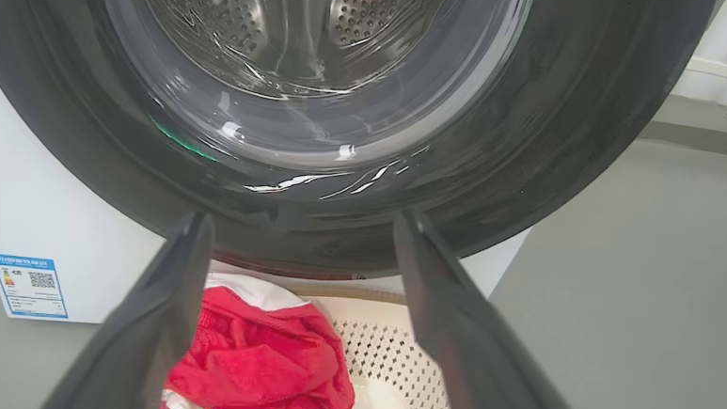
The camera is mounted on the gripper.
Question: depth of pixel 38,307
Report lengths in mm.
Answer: 517 mm.

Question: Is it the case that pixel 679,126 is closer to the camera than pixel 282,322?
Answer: No.

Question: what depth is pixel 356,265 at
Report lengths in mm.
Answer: 437 mm.

